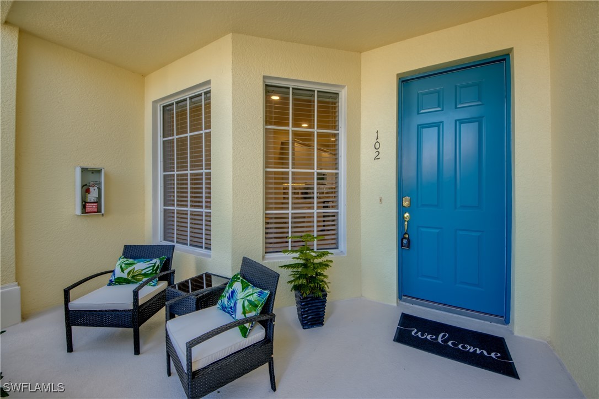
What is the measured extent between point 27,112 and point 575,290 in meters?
4.92

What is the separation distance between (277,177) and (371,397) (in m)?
2.08

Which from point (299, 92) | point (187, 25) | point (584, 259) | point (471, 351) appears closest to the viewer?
point (584, 259)

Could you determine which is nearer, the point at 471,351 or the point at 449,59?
the point at 471,351

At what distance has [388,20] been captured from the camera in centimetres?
239

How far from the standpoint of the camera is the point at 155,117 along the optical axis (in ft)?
11.4

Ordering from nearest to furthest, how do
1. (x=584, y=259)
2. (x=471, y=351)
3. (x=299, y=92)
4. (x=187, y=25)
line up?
(x=584, y=259), (x=471, y=351), (x=187, y=25), (x=299, y=92)

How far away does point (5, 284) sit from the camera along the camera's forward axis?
8.04ft

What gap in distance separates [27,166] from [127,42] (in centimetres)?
161

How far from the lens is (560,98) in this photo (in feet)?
6.57

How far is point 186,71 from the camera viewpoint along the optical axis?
3035mm

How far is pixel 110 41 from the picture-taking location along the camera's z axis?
8.79ft

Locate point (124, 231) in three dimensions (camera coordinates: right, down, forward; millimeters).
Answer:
(-2240, 407, 3344)

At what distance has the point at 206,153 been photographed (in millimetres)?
3039

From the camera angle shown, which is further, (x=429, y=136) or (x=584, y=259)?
(x=429, y=136)

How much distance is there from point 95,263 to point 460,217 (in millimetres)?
4097

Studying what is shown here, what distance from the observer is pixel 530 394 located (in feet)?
5.43

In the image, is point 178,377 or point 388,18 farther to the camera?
point 388,18

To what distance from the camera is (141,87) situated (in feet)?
11.4

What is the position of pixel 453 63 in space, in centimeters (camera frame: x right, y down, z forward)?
(151, -133, 256)

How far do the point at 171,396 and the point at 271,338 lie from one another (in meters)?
0.71

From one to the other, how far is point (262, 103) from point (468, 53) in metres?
2.02

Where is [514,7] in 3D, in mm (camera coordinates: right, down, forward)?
(1842, -1648, 2234)
